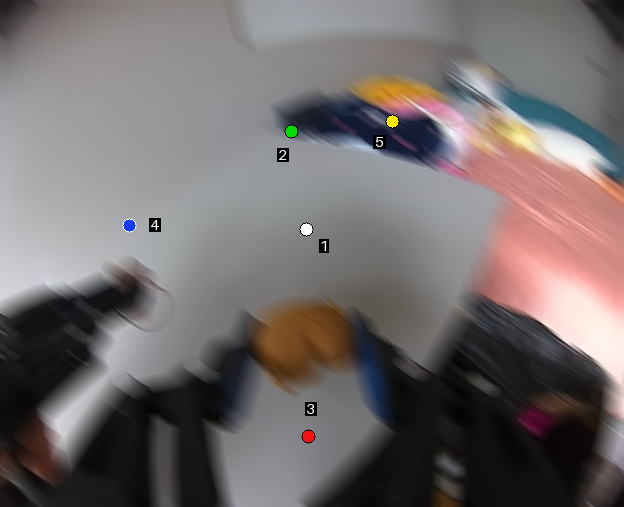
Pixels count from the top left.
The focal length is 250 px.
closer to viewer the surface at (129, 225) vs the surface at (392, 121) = The surface at (129, 225).
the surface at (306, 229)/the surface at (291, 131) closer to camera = The surface at (306, 229).
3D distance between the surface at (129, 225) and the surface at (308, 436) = 45.5 centimeters.
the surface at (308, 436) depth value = 13.6 centimeters.
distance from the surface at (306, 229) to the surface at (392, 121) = 35.2 centimeters.
